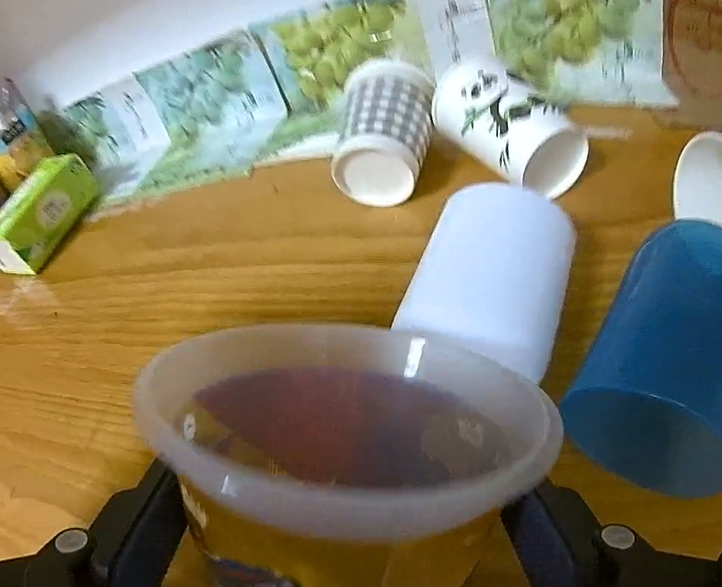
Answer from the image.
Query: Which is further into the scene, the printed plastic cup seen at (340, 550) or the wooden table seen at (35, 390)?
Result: wooden table
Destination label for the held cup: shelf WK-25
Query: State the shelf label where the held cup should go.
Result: The held cup should go to shelf WK-25.
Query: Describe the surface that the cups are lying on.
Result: The cups are lying on a brown surface with a wood grain.
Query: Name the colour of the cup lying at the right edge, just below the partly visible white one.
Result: Blue
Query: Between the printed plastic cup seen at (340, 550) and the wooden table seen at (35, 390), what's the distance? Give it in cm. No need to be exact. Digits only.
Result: 32
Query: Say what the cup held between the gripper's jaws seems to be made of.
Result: It seems to be made of translucent plastic.
